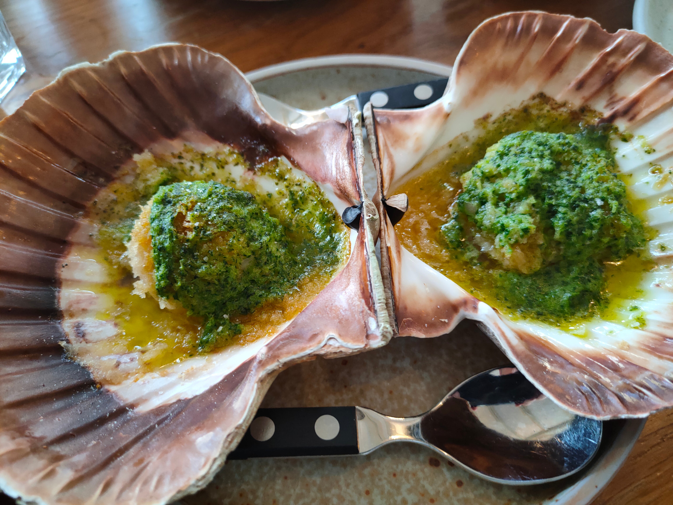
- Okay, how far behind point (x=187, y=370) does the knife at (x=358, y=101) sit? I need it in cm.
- 4.1 cm
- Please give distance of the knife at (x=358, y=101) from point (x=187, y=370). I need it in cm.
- 13.1 cm
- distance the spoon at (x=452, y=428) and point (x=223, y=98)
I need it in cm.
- 15.1 cm
